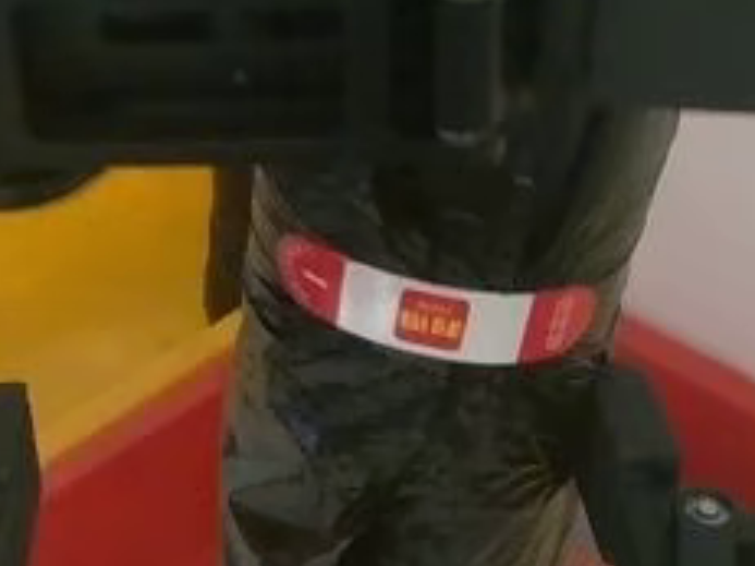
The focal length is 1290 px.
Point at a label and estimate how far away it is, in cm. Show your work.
Position in the image: (397, 312)
Edge pixels: (286, 283), (582, 335)
Size in the image = √((582 − 286)² + (335 − 283)²) = 301 px
True size ≈ 3.3 cm
Depth = focal length × true size / size in the image = 1290 × 3.3 / 301 = 14.1 cm
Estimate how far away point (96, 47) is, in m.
0.106
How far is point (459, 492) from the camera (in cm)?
15.1
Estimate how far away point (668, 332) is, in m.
0.454
